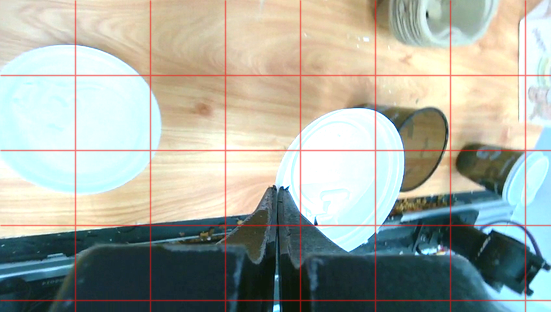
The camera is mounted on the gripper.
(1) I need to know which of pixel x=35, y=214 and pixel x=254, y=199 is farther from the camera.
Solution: Pixel x=254, y=199
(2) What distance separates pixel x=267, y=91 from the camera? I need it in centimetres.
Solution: Approximately 28.1 cm
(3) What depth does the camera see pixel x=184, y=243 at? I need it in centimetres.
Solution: Approximately 31.3 cm
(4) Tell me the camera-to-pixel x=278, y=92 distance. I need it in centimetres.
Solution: Approximately 28.6 cm
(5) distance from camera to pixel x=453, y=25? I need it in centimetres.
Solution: Approximately 29.1 cm
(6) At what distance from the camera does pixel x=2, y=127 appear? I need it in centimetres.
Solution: Approximately 15.7 cm
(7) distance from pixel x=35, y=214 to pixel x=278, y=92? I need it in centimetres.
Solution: Approximately 23.3 cm
